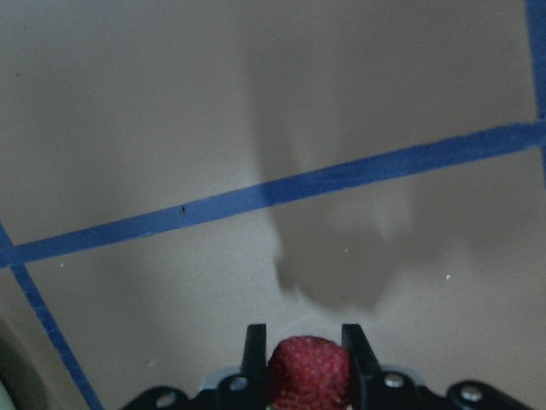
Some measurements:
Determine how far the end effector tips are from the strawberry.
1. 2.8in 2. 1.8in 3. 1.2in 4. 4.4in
3. 1.2in
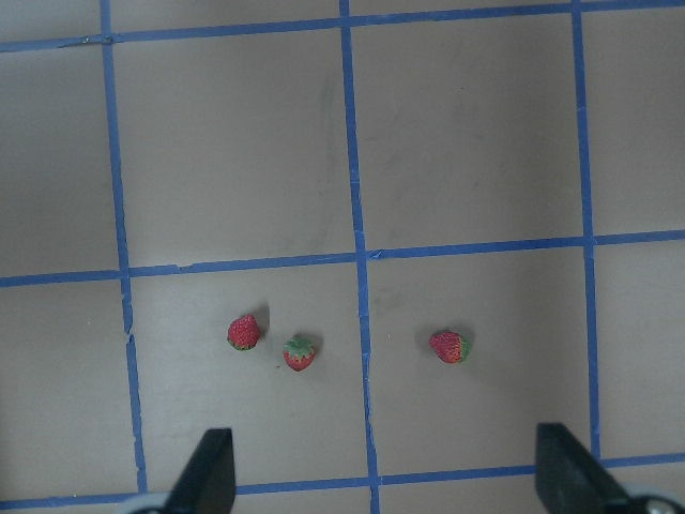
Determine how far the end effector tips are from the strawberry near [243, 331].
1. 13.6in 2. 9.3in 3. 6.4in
1. 13.6in
